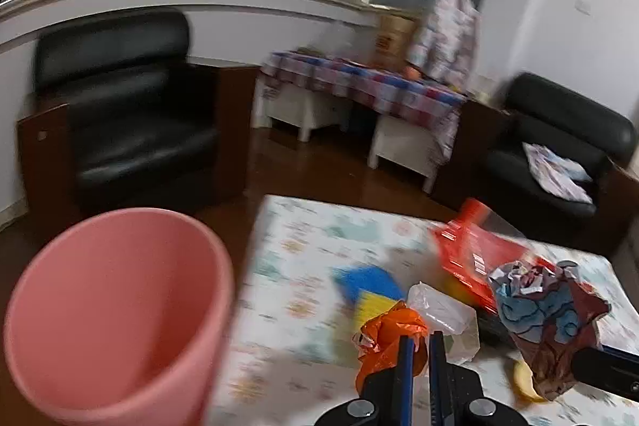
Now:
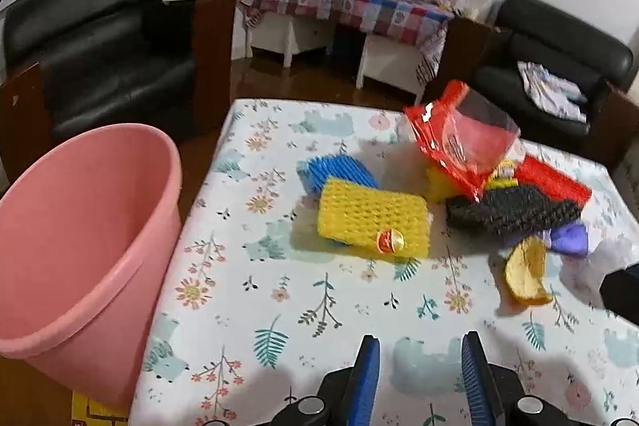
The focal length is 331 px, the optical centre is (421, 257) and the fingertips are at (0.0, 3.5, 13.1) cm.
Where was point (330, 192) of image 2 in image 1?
[365, 307]
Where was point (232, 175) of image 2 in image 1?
[271, 277]
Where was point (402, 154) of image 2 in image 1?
[426, 264]
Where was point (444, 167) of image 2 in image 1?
[465, 283]
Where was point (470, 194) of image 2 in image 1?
[487, 307]
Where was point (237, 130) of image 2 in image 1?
[273, 230]
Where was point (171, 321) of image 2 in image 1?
[226, 413]
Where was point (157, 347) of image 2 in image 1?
out of view
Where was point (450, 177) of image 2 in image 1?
[470, 291]
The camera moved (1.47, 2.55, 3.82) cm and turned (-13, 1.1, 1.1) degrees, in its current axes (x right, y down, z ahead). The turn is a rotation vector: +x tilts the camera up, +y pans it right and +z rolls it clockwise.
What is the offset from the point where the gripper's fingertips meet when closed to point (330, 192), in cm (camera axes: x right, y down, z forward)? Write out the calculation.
In image 1: (365, 307)
Lens distortion: too large to triangulate
Depth by eye ≈ 21.6 cm
Right of the camera ≈ -6.2 cm
Down from the camera ≈ -4.4 cm
Offset = (right, down, depth) − fingertips = (-6.2, -4.4, 21.6) − (0.0, 3.5, 13.1) = (-6.2, -7.9, 8.5) cm
Between the fingers? no
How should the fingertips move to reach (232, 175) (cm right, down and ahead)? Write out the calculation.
In image 1: (271, 277)
Lens distortion: too large to triangulate
Depth by eye ≈ 22.9 cm
Right of the camera ≈ -15.2 cm
Down from the camera ≈ -6.6 cm
Offset = (right, down, depth) − fingertips = (-15.2, -6.6, 22.9) − (0.0, 3.5, 13.1) = (-15.2, -10.1, 9.8) cm
Between the fingers? no
